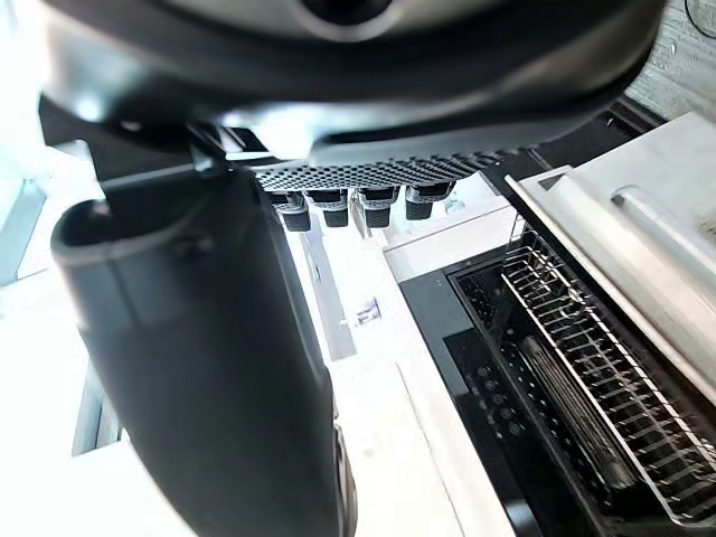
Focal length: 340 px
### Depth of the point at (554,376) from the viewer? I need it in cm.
63.8 centimeters

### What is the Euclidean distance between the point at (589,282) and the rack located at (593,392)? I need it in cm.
39.7 centimeters

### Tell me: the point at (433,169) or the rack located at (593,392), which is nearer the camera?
the point at (433,169)

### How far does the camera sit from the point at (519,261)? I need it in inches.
30.0 inches

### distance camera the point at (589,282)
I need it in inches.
13.3 inches

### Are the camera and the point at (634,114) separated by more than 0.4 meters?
yes

